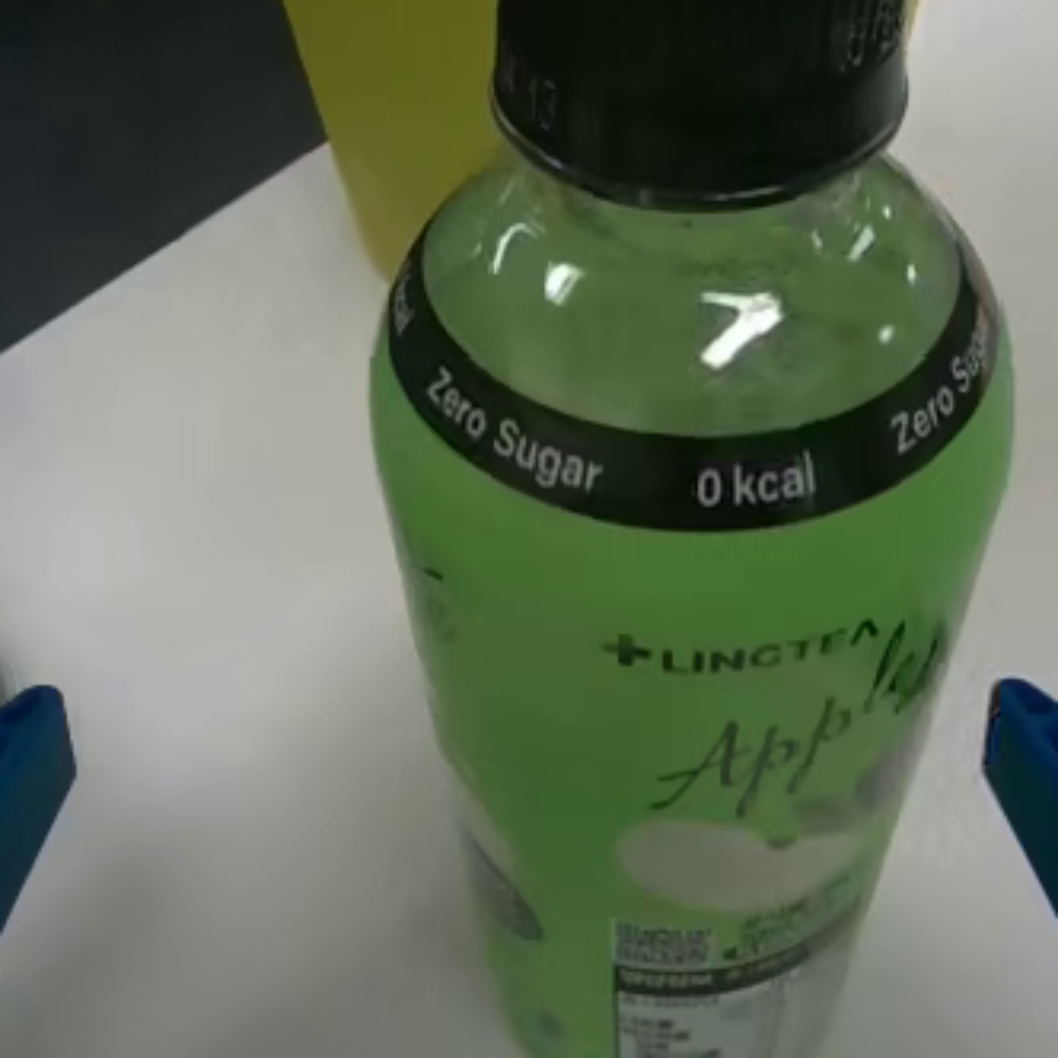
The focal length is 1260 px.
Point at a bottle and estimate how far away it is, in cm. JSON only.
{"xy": [693, 473], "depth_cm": 9.8}
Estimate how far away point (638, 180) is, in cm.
9.0
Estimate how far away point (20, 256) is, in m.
1.546
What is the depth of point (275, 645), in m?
0.284
